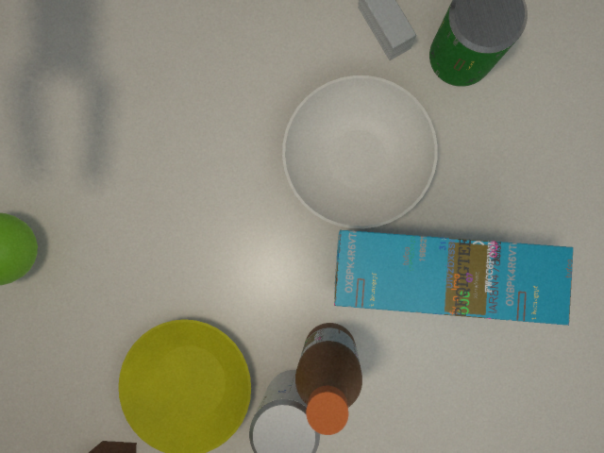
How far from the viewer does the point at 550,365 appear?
1.874 ft

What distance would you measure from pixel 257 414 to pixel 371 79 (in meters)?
0.36

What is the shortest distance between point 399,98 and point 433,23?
0.12 m

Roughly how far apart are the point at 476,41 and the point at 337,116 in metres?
0.17

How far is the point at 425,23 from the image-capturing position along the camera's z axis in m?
0.60

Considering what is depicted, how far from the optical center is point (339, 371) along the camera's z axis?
1.366ft

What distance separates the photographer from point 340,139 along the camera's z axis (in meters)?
0.59

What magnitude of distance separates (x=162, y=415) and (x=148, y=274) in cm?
16.6

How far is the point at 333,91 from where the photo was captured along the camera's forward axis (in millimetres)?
564

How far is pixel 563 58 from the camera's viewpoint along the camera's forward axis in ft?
1.92

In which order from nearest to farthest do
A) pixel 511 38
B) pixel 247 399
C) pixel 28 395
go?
pixel 511 38 → pixel 247 399 → pixel 28 395

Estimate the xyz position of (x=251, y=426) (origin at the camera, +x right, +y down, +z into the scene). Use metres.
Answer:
(-0.047, 0.186, 0.471)

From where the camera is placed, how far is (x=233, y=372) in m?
0.58

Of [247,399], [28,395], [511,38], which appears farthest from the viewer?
[28,395]

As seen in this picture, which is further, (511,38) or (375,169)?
(375,169)

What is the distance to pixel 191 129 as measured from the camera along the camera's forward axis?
609 millimetres

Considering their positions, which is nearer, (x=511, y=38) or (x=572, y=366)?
(x=511, y=38)

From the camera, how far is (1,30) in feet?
2.07

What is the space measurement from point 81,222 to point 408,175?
39.3 centimetres

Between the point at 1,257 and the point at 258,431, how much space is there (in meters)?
0.33

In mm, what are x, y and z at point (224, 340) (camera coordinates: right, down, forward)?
(-88, 129, 575)

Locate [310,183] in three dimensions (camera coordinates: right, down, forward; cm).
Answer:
(1.0, -4.9, 58.0)
